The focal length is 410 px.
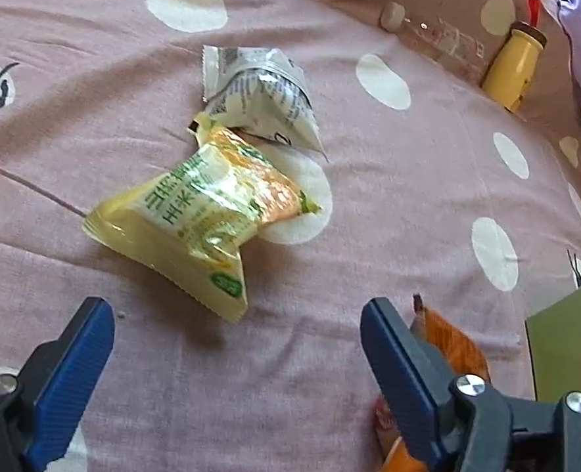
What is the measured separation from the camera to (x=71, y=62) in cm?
19.7

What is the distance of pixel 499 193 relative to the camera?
1.208 feet

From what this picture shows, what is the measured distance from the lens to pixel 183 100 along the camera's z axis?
0.229m

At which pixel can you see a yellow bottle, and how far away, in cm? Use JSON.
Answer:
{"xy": [514, 65], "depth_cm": 50.1}

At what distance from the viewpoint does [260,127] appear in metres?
0.221

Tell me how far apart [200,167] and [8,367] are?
11.8 centimetres

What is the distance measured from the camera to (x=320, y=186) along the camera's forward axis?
250mm

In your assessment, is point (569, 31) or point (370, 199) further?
point (569, 31)

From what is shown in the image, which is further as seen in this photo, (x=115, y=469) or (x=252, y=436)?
(x=252, y=436)

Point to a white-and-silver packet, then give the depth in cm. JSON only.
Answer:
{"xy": [261, 94], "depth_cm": 20.5}

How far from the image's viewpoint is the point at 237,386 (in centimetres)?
16.7

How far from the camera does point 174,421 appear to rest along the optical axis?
0.146 metres

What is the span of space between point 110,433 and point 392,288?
0.174 metres

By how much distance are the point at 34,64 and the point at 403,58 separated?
0.374 meters

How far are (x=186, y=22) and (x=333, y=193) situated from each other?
0.169 meters

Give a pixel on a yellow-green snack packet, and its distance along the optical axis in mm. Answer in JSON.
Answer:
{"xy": [205, 211], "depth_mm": 164}

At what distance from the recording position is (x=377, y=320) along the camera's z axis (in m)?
0.107

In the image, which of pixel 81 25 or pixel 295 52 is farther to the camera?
pixel 295 52

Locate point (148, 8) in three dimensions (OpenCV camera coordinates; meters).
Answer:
(-0.104, -0.170, 0.252)

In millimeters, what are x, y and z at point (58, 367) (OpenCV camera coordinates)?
(-51, 31, 76)

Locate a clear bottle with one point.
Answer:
(446, 39)
